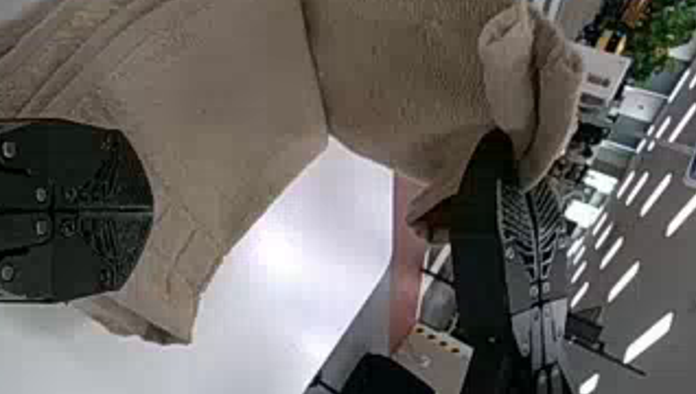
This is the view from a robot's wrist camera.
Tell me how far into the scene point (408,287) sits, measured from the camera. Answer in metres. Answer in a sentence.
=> From the lens, point (408,287) is about 5.63 meters away.
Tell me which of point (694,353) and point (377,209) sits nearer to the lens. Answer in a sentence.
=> Between point (694,353) and point (377,209), the lens is nearest to point (377,209).
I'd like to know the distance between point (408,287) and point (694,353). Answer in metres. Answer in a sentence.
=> Point (408,287) and point (694,353) sit about 2.85 meters from each other.
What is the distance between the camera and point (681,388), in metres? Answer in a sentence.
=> The range from the camera to point (681,388) is 4.78 meters.
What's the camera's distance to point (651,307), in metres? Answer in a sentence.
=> Measured from the camera, point (651,307) is 6.71 meters away.
